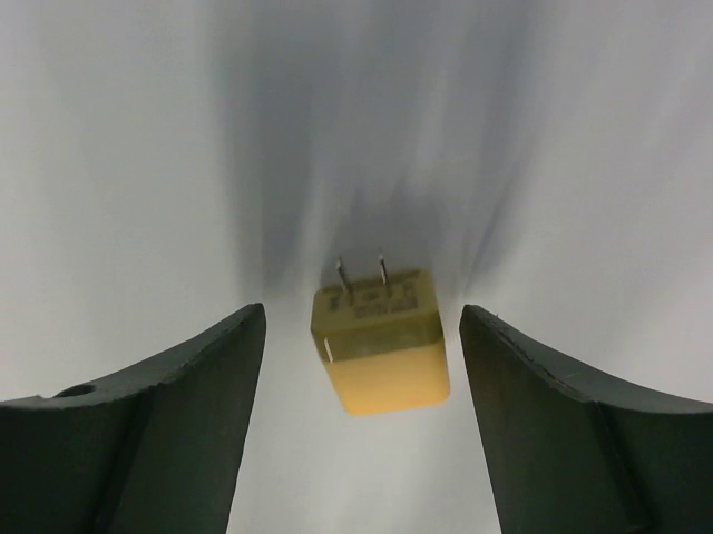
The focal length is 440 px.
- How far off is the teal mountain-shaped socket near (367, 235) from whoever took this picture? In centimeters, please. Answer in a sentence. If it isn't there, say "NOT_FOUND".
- NOT_FOUND
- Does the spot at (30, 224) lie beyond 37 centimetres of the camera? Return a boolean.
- False
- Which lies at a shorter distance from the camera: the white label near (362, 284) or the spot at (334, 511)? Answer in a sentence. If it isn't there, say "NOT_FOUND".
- NOT_FOUND
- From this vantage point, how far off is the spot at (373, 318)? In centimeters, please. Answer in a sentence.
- The scene depth at the spot at (373, 318) is 13.2 centimetres.
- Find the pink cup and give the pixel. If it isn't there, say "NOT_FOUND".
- NOT_FOUND
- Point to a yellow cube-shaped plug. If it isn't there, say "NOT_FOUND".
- (379, 346)
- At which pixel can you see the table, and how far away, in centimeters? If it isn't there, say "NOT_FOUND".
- (135, 167), 14.4 centimetres
